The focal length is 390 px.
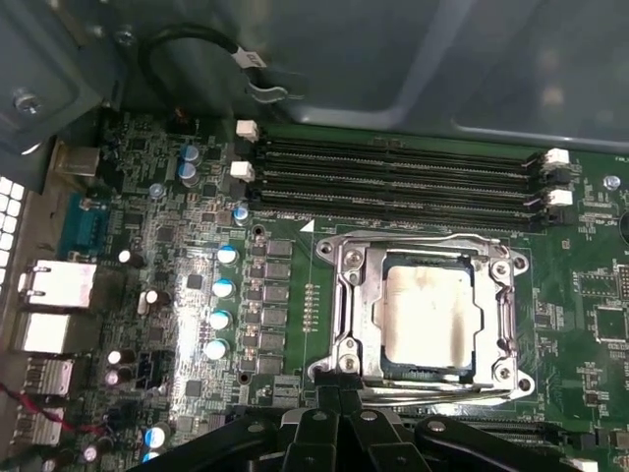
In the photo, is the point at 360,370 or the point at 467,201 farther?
the point at 467,201

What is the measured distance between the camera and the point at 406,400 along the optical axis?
0.560ft

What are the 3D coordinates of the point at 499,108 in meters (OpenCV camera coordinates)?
(0.085, -0.060, 0.177)

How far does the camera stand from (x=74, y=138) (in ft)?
0.560

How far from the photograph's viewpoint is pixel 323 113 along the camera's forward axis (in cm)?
19.6

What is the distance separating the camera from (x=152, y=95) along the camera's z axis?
179 millimetres

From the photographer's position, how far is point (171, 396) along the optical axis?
16.8 cm

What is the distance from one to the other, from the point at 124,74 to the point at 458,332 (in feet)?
0.586

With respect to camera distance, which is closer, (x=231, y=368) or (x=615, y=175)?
(x=231, y=368)

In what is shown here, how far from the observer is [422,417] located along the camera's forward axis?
0.170 meters

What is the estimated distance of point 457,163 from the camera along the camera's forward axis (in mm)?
195

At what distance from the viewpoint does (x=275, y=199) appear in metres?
0.185

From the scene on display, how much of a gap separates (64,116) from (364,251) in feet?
0.424

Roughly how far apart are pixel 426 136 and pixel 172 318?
0.154 metres

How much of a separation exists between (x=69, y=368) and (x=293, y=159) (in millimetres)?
131

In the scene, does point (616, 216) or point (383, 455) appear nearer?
point (383, 455)

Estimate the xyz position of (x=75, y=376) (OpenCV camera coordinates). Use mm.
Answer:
(-98, 55, 157)
